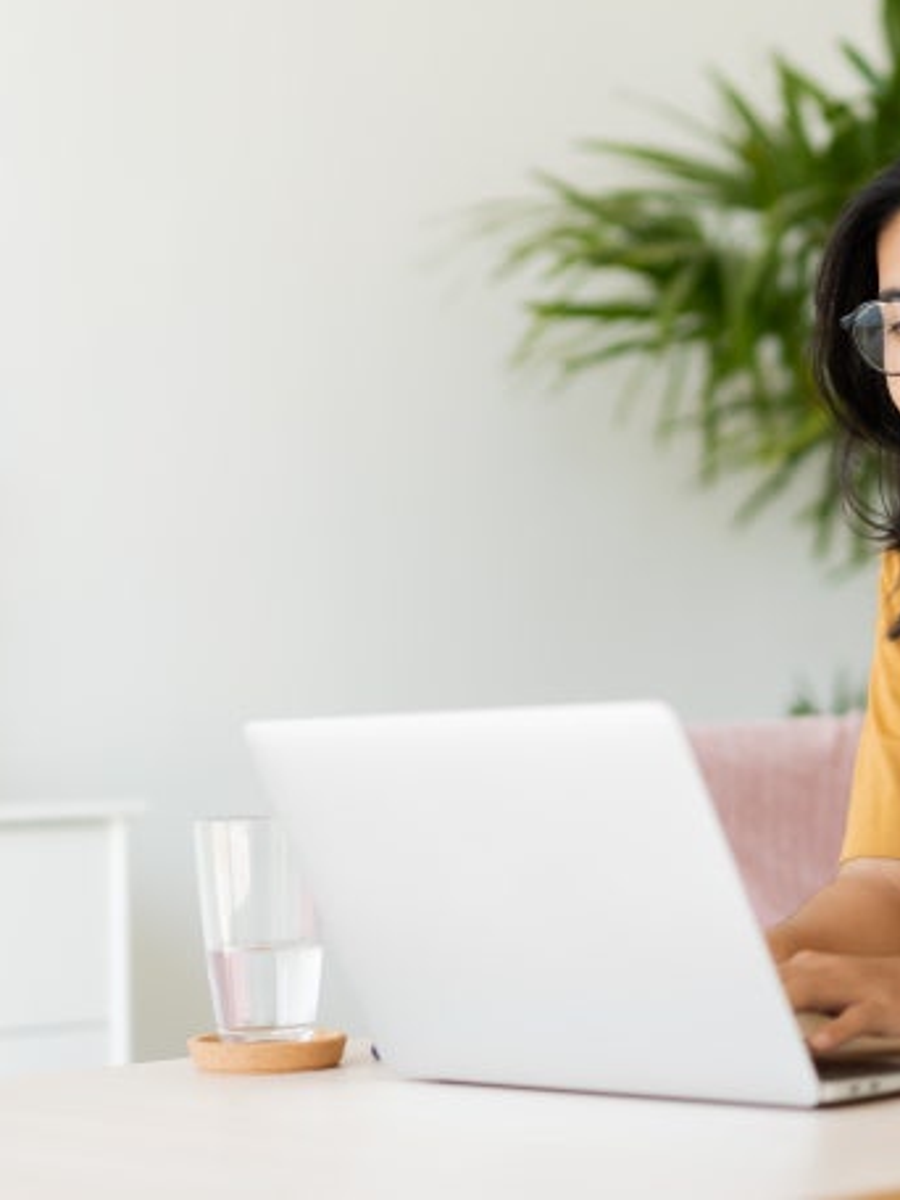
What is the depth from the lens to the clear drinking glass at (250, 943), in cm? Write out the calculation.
Opposite edges: (248, 816), (273, 1040)
Physical size parallel to the image plane ≈ 13.0 cm
Apparent size = √((273 - 248)² + (1040 - 816)²) = 225 px
Focal length ≈ 2580 px
Distance = focal length × physical size / apparent size = 2580 × 13.0 / 225 = 149.1 cm
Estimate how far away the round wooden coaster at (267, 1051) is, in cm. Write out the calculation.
Opposite edges: (189, 1056), (345, 1052)
Physical size parallel to the image plane ≈ 8.9 cm
Apparent size = √((345 - 189)² + (1056 - 1052)²) = 156 px
Distance = focal length × physical size / apparent size = 2580 × 8.9 / 156 = 147.2 cm
